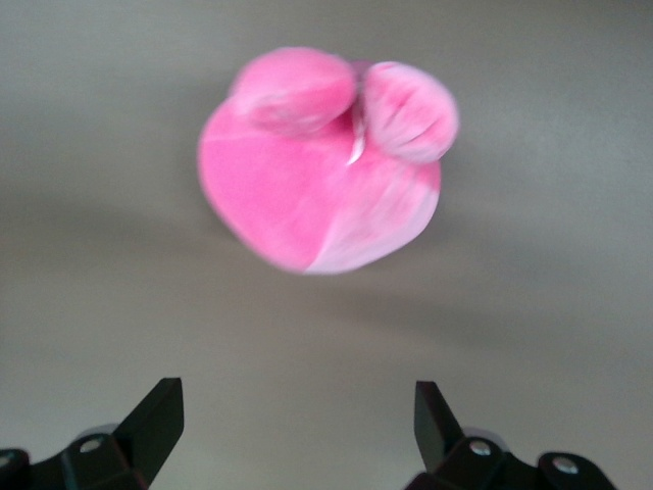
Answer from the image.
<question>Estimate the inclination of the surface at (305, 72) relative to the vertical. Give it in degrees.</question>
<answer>~65°</answer>
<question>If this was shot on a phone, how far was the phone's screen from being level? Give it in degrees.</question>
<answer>~17°</answer>
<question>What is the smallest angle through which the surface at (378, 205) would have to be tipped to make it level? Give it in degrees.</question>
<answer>~34°</answer>
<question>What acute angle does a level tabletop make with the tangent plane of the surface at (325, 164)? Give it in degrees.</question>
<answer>~13°</answer>
